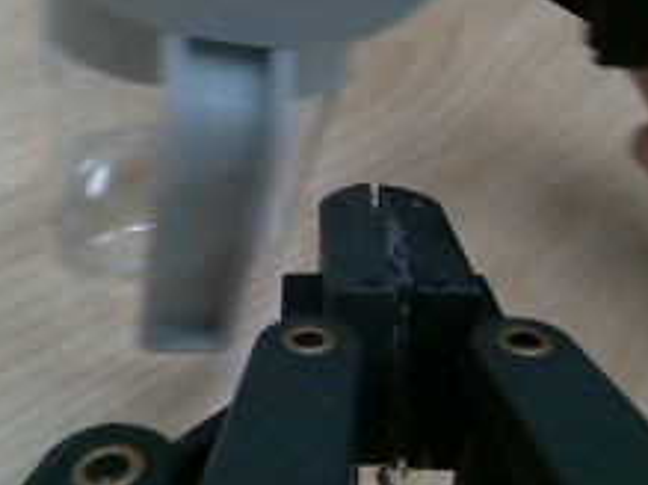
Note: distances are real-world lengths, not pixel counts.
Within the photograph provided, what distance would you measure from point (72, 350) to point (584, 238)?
193 mm

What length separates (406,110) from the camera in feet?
0.94

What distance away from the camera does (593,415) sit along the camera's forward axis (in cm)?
6.2

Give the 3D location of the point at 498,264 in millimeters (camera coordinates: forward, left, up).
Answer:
(232, -63, -8)

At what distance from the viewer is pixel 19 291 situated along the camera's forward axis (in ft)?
0.57

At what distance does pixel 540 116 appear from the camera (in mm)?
313

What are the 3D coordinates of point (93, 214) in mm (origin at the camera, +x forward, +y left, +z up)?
(197, 71, 9)

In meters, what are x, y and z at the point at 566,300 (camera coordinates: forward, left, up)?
(0.229, -0.086, -0.020)

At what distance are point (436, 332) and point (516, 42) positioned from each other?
0.32m

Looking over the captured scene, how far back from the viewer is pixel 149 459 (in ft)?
0.20

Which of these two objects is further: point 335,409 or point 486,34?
point 486,34

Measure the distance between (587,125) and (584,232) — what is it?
3.45 inches

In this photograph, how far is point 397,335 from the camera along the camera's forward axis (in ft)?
0.27

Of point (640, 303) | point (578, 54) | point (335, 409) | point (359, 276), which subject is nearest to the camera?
point (335, 409)

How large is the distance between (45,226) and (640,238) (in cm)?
22.6

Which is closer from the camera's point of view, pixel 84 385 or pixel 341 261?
pixel 341 261

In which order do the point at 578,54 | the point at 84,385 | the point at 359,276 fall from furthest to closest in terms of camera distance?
the point at 578,54
the point at 84,385
the point at 359,276

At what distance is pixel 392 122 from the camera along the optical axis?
0.905 feet

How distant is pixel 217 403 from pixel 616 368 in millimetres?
131

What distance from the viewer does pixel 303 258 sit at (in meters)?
0.21

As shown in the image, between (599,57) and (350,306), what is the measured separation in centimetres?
14.3

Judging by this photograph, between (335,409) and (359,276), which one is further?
(359,276)

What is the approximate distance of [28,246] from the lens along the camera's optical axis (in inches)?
7.20
